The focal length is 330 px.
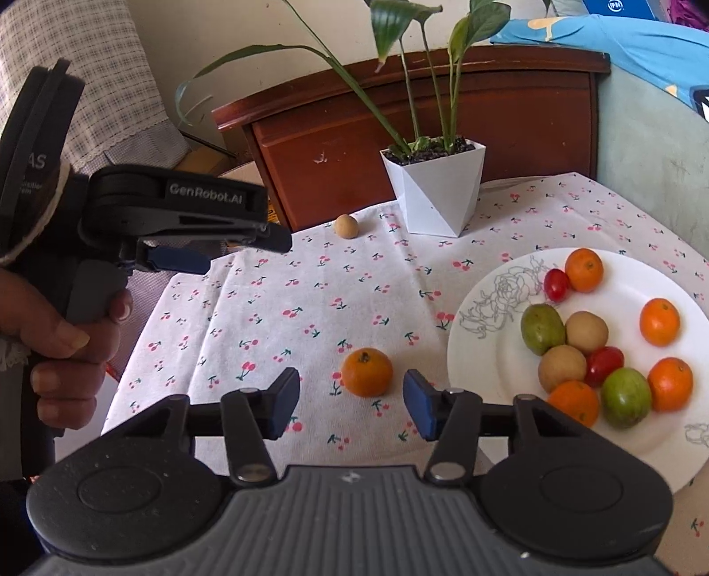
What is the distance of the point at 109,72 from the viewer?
1.053 ft

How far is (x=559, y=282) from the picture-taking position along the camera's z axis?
0.197 metres

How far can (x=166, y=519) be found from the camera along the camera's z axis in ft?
0.127

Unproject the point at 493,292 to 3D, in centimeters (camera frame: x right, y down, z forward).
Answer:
(10.2, -0.4, 21.9)

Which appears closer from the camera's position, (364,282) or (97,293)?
(97,293)

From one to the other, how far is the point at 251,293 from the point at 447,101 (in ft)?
0.972

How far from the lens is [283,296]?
0.997ft

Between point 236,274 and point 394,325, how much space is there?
0.202m

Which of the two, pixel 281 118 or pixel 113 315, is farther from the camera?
pixel 281 118

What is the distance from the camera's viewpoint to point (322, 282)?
0.999 feet

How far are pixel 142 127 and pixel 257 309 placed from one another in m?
0.408

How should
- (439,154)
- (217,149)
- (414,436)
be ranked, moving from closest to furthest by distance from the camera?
(414,436) < (439,154) < (217,149)

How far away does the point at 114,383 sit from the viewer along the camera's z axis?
0.379m

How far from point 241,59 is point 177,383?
694mm

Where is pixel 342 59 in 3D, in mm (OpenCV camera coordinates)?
(-16, -522, 584)

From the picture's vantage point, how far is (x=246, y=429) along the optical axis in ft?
0.234

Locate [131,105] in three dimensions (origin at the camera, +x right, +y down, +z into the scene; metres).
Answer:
(-0.353, -0.311, 0.378)

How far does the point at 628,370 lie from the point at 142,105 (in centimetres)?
67.2

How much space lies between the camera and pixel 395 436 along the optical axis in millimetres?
173

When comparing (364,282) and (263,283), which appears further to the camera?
(263,283)

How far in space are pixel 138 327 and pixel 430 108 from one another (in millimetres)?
559

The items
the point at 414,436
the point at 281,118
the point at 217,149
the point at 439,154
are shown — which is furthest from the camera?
the point at 217,149

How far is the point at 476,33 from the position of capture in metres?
0.223
